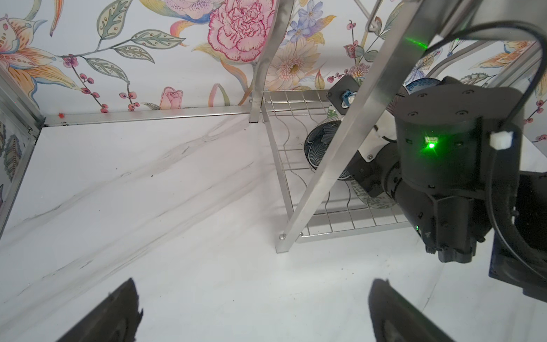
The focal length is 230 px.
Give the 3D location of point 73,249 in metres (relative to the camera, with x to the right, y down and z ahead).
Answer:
(-0.298, 0.109, 0.330)

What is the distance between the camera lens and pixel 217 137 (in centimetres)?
48.1

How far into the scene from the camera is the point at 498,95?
16.7cm

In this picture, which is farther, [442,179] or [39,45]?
[39,45]

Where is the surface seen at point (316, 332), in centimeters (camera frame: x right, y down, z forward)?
(5.7, 20.9, 34.2)

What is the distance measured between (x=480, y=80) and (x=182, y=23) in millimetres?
843

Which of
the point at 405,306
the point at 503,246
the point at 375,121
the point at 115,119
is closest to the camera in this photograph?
the point at 405,306

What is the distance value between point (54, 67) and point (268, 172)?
0.429 meters

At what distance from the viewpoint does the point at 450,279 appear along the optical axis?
418 mm

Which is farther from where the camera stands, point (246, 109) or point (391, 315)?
point (246, 109)

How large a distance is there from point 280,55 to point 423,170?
400mm

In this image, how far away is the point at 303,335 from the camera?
13.27 inches

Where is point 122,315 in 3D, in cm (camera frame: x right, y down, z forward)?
(-5.4, 4.8, 8.1)

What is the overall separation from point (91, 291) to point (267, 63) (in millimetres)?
402

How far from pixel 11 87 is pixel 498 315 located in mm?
885

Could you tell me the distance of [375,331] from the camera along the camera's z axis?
0.097m

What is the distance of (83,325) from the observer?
0.068 metres

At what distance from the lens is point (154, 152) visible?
0.436m

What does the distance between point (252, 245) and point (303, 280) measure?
9.1cm

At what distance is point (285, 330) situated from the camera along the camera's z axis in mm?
336

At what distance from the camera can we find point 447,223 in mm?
205

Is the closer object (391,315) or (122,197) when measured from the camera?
(391,315)

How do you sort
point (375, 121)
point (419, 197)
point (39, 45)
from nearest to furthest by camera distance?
1. point (375, 121)
2. point (419, 197)
3. point (39, 45)
